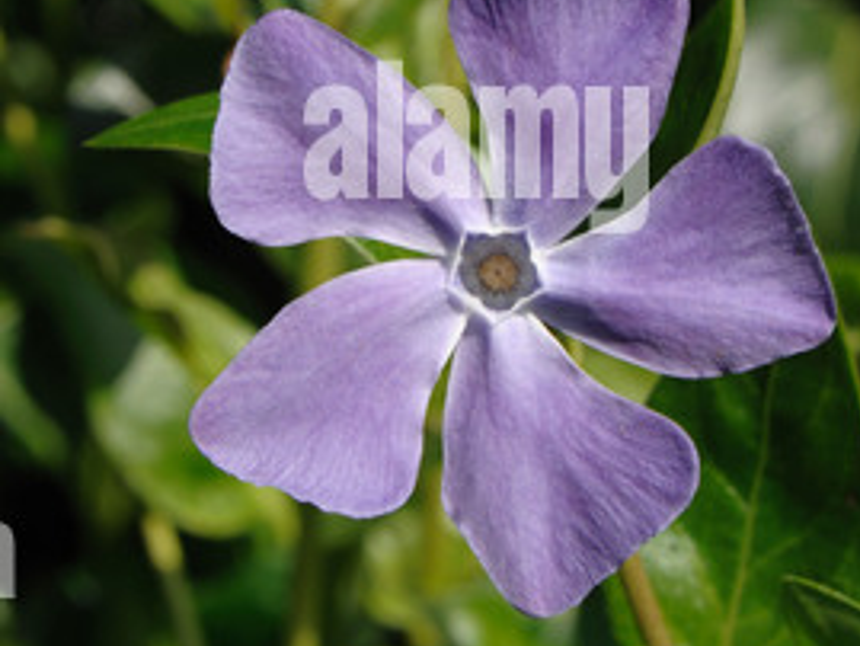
The camera is separated from the purple flower by 0.18 meters.
The breadth of the flower petal at (551, 465) is about 0.02 meters.
